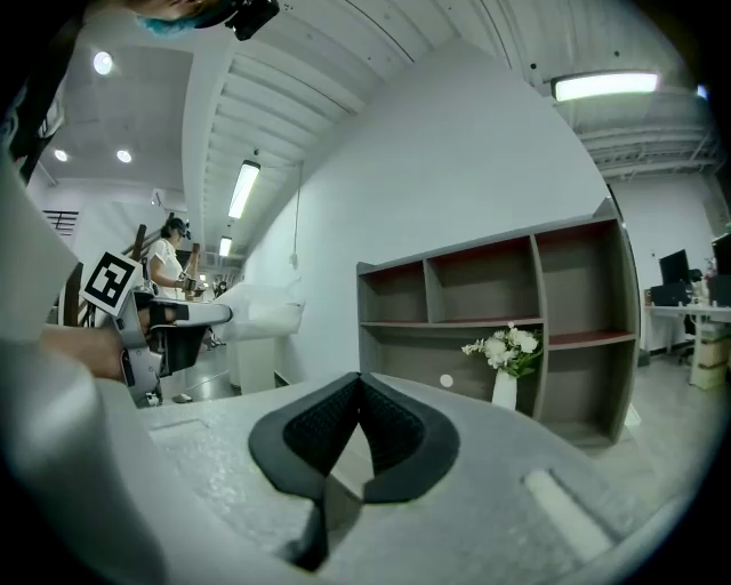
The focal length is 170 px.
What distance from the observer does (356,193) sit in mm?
957

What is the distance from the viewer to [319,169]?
4.394 ft

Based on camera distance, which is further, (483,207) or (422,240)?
(422,240)

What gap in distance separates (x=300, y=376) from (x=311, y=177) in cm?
182.0

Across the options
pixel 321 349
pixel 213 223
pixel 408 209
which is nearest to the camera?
pixel 408 209

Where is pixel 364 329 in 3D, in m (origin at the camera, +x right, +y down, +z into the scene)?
(-0.001, 0.164, 0.716)

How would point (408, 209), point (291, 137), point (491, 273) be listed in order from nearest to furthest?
point (491, 273), point (408, 209), point (291, 137)

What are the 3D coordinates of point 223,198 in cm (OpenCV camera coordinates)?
(-210.0, -137.4, 194.7)

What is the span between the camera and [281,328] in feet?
0.758

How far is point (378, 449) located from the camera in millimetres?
82

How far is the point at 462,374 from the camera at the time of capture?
0.523 metres

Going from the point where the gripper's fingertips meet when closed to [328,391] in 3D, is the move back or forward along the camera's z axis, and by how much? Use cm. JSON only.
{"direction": "back", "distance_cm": 2.4}

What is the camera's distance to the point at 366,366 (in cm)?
70.1

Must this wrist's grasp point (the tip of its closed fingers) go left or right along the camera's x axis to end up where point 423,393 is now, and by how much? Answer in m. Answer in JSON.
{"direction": "right", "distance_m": 0.038}

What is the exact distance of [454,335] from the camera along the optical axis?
1.831ft

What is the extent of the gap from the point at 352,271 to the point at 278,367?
62.64 inches

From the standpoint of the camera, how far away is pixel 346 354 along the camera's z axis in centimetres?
94.9

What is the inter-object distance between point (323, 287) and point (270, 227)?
1785 millimetres

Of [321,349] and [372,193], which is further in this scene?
[321,349]

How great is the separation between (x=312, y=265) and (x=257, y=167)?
118.6 centimetres

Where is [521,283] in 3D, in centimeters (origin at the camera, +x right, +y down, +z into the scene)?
(47.2, -2.1, 41.6)

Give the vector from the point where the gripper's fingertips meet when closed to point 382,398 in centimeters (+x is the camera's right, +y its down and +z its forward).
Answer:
(1.6, 0.4, -2.3)

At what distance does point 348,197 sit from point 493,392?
1.181 m

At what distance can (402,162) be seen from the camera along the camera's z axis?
2.405 ft

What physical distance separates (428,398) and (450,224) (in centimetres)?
65.4

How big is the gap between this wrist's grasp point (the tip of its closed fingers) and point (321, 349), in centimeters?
112.5
